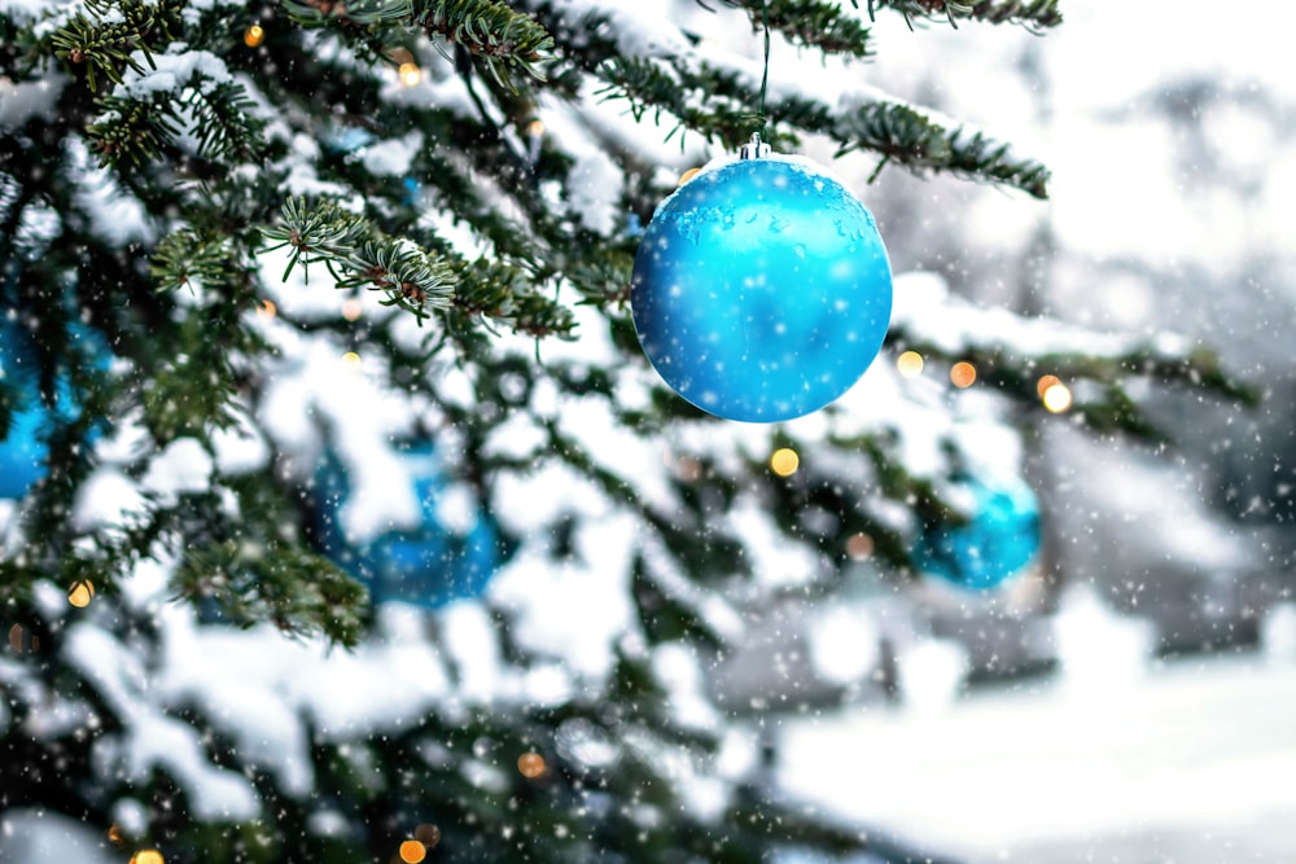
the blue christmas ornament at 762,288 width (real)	8 cm
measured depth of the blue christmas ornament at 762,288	45 cm
